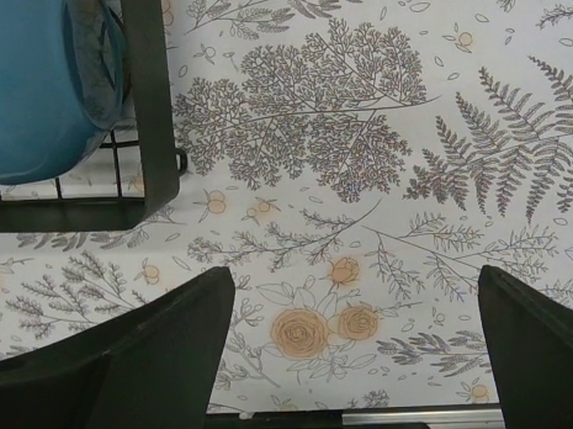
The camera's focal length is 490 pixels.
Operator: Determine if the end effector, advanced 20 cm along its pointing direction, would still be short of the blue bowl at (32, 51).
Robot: Nope
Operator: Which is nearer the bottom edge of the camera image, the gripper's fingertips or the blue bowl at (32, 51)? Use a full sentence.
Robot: The gripper's fingertips are closer to the bottom edge than the blue bowl at (32, 51).
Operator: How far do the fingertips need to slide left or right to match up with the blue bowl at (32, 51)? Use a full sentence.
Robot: Measured sideways from the fingers, the position of the blue bowl at (32, 51) is 12.5 cm to the left.
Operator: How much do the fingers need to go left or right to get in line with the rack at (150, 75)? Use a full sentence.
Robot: The horizontal offset in the image from the tool tip to the rack at (150, 75) is 10.3 cm to the left.
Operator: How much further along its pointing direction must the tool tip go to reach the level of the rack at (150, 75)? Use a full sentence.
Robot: In the gripper's forward direction, the gap from the tips to the rack at (150, 75) measures 12.5 cm.
